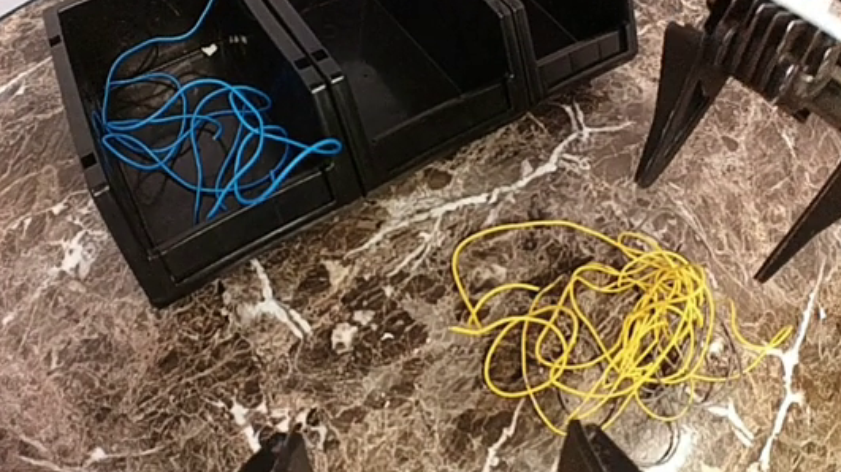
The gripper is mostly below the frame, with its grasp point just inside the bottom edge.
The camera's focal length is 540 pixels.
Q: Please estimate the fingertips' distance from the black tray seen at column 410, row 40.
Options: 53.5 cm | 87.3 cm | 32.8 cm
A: 32.8 cm
